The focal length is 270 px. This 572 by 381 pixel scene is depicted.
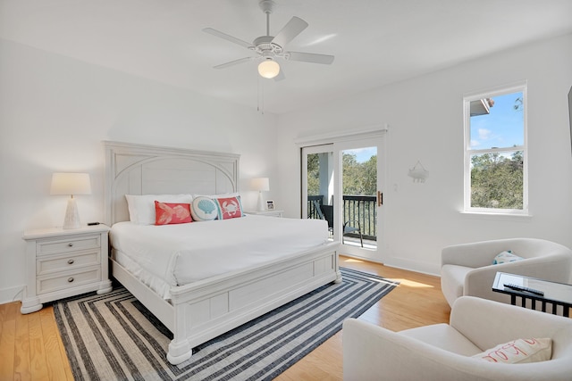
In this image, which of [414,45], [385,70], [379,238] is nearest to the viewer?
[414,45]

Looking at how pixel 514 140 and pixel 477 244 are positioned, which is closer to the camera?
pixel 477 244

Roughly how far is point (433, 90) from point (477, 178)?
1273mm

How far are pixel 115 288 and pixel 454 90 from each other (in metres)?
4.79

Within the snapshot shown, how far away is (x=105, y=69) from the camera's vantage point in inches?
134

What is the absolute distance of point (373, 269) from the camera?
3846mm

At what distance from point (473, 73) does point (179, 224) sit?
4003 mm

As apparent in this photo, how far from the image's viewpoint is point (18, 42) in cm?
281

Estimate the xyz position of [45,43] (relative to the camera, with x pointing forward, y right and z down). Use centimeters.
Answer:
(282, -254, -156)

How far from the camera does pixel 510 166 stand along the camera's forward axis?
312cm

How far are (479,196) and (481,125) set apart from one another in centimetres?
89

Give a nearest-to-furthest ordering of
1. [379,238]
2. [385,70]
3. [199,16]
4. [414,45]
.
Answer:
[199,16] → [414,45] → [385,70] → [379,238]

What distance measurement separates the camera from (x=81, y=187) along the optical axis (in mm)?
2891

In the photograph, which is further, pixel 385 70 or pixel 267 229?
pixel 385 70

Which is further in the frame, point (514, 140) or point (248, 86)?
point (248, 86)

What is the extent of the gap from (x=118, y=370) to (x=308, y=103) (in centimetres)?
444

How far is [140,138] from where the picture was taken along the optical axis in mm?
3715

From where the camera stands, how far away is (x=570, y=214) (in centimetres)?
268

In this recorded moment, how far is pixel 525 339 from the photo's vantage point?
1.06 m

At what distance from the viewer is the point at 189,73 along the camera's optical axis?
140 inches

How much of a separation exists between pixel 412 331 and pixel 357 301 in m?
1.40

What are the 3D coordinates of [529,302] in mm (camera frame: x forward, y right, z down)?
(1885, 1719, 795)

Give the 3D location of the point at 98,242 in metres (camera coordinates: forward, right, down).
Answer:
(2.95, -2.07, 0.57)
